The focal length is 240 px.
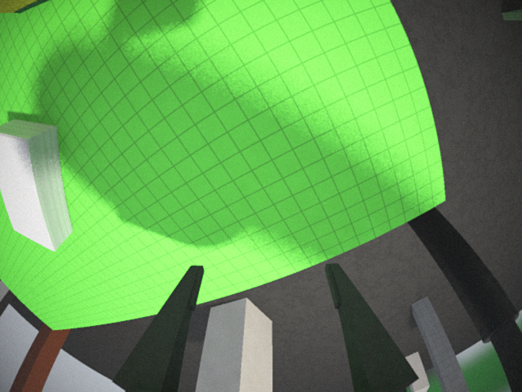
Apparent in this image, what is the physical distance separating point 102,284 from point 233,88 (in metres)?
0.179

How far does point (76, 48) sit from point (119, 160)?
64 mm

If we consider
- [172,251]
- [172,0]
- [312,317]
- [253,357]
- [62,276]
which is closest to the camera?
[172,0]

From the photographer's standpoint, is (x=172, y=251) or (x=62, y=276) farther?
(x=62, y=276)

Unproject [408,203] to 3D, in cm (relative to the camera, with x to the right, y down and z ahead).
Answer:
(8.1, 0.4, 11.2)

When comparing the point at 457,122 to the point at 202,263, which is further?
the point at 457,122

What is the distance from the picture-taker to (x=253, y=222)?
0.119 metres

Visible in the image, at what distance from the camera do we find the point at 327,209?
11.5 cm

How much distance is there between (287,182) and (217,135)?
3.8 cm

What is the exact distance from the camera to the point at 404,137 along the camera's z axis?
0.311 ft

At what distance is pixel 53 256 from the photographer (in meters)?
0.145

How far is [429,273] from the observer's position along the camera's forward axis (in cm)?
106.6

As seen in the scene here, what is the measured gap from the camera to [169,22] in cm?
7.3

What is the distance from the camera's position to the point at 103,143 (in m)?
0.099

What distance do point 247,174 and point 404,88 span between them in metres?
0.082

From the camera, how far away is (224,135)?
97 millimetres

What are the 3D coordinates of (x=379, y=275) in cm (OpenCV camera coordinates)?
(60.2, 39.9, 105.1)
